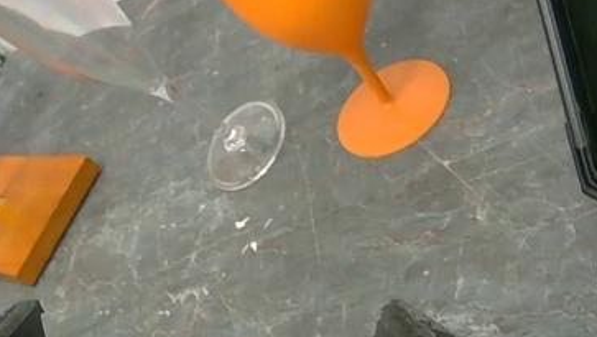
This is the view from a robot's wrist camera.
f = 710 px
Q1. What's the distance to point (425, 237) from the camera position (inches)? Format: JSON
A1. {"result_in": 15.0}

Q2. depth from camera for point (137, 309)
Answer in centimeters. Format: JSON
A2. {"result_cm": 46.9}

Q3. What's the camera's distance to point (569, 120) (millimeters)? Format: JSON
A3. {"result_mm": 278}

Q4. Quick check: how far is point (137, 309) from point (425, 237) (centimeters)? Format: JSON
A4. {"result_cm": 20.5}

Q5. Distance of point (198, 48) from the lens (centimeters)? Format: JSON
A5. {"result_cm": 64.0}

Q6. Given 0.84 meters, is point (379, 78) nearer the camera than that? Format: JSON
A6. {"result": true}

